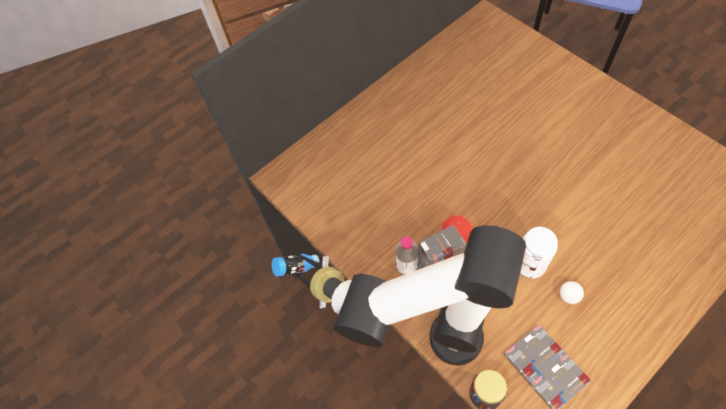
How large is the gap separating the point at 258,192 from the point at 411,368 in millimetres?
952

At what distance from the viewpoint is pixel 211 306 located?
2374mm

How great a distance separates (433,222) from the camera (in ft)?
5.160

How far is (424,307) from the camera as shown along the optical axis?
100.8 centimetres

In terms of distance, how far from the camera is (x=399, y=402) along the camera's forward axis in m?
2.124

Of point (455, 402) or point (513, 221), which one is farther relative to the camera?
point (455, 402)

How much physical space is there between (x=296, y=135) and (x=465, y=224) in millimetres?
605

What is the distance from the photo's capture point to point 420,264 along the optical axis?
4.818 feet

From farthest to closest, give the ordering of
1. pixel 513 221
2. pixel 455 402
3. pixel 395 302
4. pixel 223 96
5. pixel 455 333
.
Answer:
1. pixel 455 402
2. pixel 513 221
3. pixel 223 96
4. pixel 455 333
5. pixel 395 302

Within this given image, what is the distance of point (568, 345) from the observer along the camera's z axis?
1.378 meters

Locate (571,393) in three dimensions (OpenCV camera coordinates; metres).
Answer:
(0.496, 0.450, 1.312)

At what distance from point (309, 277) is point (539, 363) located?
1.249 metres

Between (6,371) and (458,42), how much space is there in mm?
2246

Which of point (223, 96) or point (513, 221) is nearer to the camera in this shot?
point (223, 96)

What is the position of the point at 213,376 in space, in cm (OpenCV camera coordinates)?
(-60.4, 69.5, 222.6)

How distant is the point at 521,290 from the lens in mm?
1456

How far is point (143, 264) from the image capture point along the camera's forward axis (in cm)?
249.8

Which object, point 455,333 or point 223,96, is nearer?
point 455,333

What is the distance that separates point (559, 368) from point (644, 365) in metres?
0.206

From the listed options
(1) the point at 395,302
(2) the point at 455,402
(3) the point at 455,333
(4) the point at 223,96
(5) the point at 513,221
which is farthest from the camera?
(2) the point at 455,402

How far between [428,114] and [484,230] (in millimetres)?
866

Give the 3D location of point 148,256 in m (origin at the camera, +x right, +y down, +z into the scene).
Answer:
(-0.978, 0.235, 2.517)

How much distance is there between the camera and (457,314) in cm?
114.0
